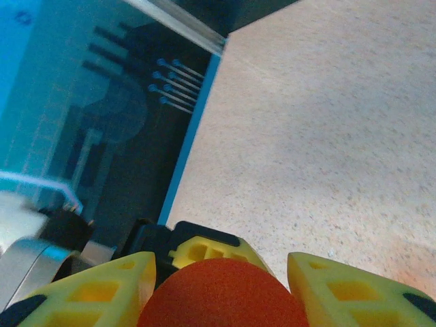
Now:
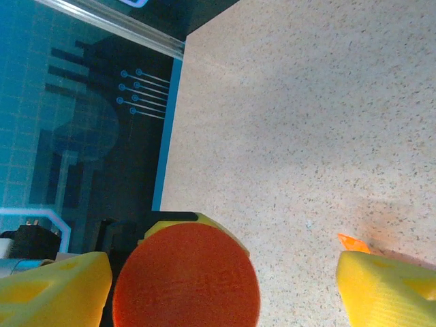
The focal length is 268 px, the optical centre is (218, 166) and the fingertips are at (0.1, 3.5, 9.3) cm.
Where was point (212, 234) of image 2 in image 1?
[266, 279]
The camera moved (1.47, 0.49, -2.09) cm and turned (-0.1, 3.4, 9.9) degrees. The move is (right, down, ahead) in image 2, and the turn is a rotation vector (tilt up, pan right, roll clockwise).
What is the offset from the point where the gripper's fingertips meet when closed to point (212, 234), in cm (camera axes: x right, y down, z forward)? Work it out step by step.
Same point in image 1: (266, 279)
Lens distortion: small
Corrected for the turn = (266, 279) rotated by (0.1, -3.4, -9.9) degrees = (268, 269)
Shift in x = 268 - 212 = 56 px
Pixels from centre = 268 - 218 = 50 px
Depth = (focal length * move right - pixels from centre * move ahead) / shift = (268 * 1.47 - 50 * (-2.09)) / 56 = (393.96 - (-104.5)) / 56 = 498.46 / 56 = 8.9 cm
Right of the camera = (x - centre x) * depth / focal length = (212 - 218) * 8.9 / 268 = -0.2 cm
Down from the camera = (y - centre y) * depth / focal length = (234 - 166) * 8.9 / 268 = 2.3 cm
Offset = (right, down, depth) - fingertips = (-0.2, 2.3, 8.9) - (0.1, 3.5, 9.3) = (-0.3, -1.2, -0.4) cm
Between the fingers? maybe
